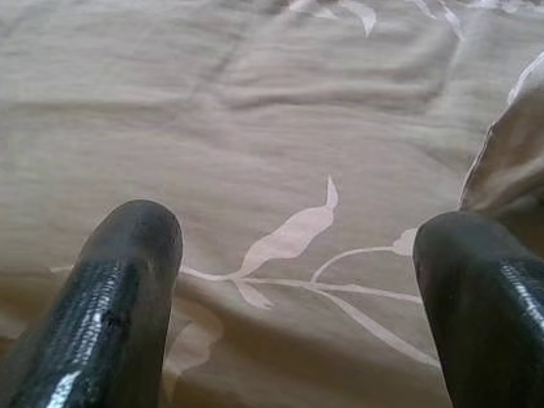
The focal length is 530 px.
Which is nearer to the camera, would you say: pixel x=343, y=39 or pixel x=483, y=209? pixel x=483, y=209
Camera-to-pixel x=358, y=284 range? In cm, please. Just the number. 26.7
What is the distance between the camera and pixel x=414, y=213? In cm, please. Just the number. 28.4
What's the range from the camera to pixel x=11, y=288? In cm, please. Just the number. 28.1
How far away does pixel x=411, y=202 sit from the point where this was shot? In cm, please. Just the number. 28.8
Work out how far pixel x=382, y=329 is from the camera's viewpoint. In cm, please. Just the number. 25.8
